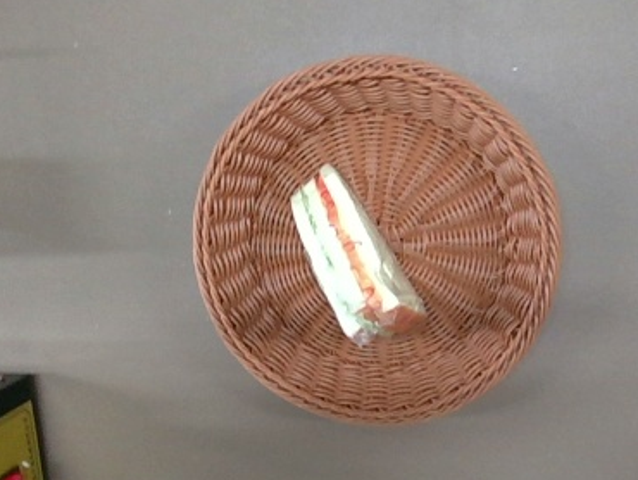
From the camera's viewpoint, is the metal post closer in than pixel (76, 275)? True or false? not in the image
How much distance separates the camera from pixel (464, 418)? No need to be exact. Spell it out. fifty-nine centimetres
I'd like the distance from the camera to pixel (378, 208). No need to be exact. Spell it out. fifty-seven centimetres
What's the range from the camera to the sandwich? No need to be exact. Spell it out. forty-nine centimetres
